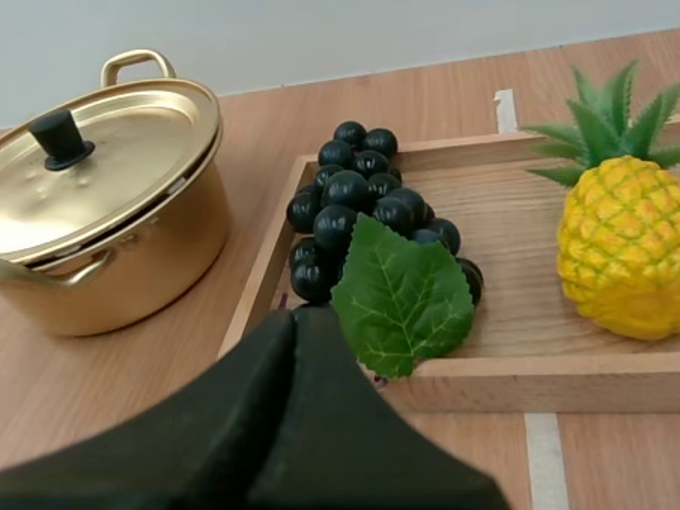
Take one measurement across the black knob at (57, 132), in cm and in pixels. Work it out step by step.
True size ~ 2.9 cm
Edges: (48, 113), (73, 163)
Size in pixels = sqrt((73 - 48)**2 + (163 - 113)**2) = 56 px
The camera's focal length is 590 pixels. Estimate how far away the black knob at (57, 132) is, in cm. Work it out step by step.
Depth = focal length * true size / size in pixels = 590 * 2.9 / 56 = 30.6 cm
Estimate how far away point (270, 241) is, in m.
0.308
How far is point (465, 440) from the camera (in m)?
0.221
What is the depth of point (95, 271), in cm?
27.2
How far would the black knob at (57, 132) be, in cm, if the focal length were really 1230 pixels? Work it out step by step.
Depth = focal length * true size / size in pixels = 1230 * 2.9 / 56 = 63.7 cm
